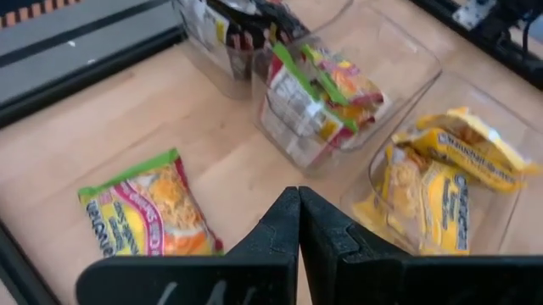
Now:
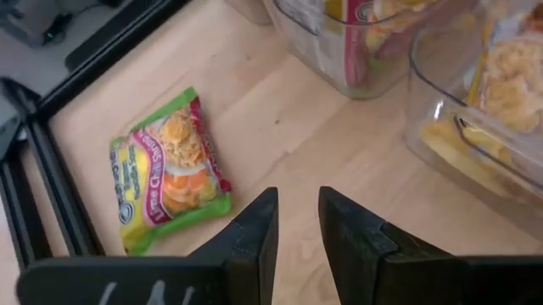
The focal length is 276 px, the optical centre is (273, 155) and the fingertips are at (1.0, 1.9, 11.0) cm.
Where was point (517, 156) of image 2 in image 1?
[408, 233]
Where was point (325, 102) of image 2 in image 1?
[287, 175]
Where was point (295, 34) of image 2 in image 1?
[275, 125]
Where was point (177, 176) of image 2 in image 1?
[178, 237]
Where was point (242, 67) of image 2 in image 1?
[215, 133]
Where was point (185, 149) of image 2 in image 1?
[182, 211]
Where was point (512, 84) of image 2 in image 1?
[404, 191]
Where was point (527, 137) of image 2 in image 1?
[411, 222]
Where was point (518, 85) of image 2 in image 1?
[407, 192]
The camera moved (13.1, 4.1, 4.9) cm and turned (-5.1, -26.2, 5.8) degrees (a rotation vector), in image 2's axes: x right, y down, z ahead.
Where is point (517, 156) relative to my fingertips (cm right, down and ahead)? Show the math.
Match in image 1: (408, 233)
Lens distortion: small
Corrected for the turn = (408, 233) rotated by (5.1, 26.2, -5.8) degrees = (633, 208)
Parallax in x = 633 - 517 = 116 px
Pixels from centre = 633 - 273 = 360 px
Depth = (focal length * move right - pixels from centre * move ahead) / parallax = (276 * 13.1 - 360 * 4.9) / 116 = (3615.6 - 1764) / 116 = 1851.6 / 116 = 16.0 cm
Right of the camera: about 14.3 cm
Down from the camera: about 0.0 cm
Offset = (right, down, depth) - fingertips = (14.3, 0.0, 16.0) - (1.0, 1.9, 11.0) = (13.3, -1.9, 5.0) cm
Is that point where the fingertips would close? no
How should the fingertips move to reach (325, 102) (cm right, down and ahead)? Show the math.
Match in image 1: (287, 175)
Lens distortion: small
Corrected for the turn = (287, 175) rotated by (5.1, 26.2, -5.8) degrees = (427, 142)
Parallax in x = 427 - 325 = 102 px
Pixels from centre = 427 - 273 = 154 px
Depth = (focal length * move right - pixels from centre * move ahead) / parallax = (276 * 13.1 - 154 * 4.9) / 102 = (3615.6 - 754.6) / 102 = 2861 / 102 = 28.0 cm
Right of the camera = (x - centre x) * depth / focal length = (325 - 273) * 28.0 / 276 = 5.3 cm
Down from the camera = (y - centre y) * depth / focal length = (102 - 155) * 28.0 / 276 = -5.4 cm
Offset = (right, down, depth) - fingertips = (5.3, -5.4, 28.0) - (1.0, 1.9, 11.0) = (4.3, -7.3, 17.0) cm
Is that point where the fingertips would close? no
